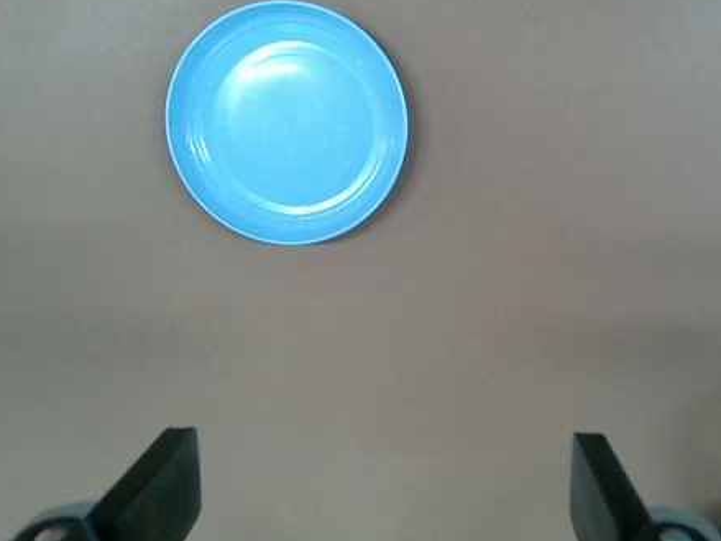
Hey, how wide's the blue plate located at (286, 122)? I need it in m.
around 0.204 m

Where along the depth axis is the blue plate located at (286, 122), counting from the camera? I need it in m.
around 0.541 m

